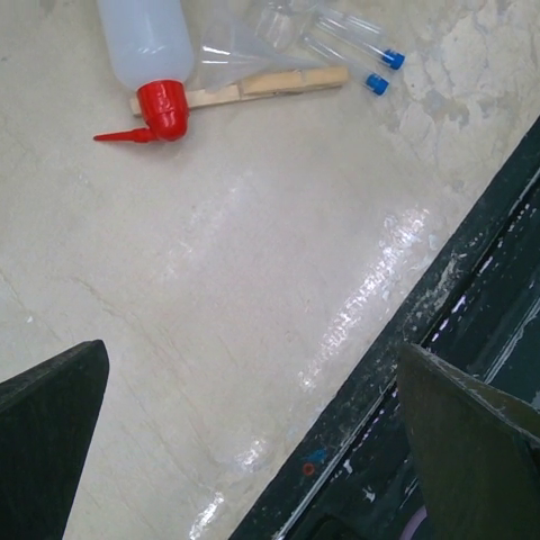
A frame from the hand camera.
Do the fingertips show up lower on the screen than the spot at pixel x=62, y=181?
Yes.

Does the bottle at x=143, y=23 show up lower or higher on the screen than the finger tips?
Higher.

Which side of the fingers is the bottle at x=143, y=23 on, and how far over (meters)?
0.082 m left.

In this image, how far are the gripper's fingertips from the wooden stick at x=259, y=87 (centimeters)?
28.9 cm.

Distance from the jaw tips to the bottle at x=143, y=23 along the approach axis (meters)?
0.264 m.

